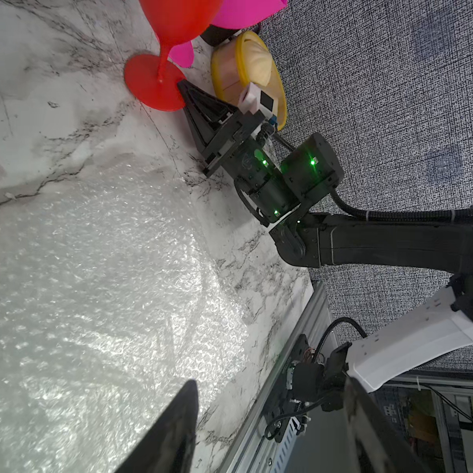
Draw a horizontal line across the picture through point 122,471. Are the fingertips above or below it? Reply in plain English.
The fingertips appear above point 122,471 in the picture.
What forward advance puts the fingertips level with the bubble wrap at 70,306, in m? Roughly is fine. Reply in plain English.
The bubble wrap at 70,306 lies ahead of the gripper tips, along the gripper axis, by 0.11 m.
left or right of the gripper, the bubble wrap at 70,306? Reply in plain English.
With respect to the fingers, the bubble wrap at 70,306 is located on the left.
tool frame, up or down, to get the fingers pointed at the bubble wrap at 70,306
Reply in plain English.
In the gripper's frame, the vertical direction toward the bubble wrap at 70,306 is down.
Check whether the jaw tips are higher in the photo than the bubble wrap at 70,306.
No.
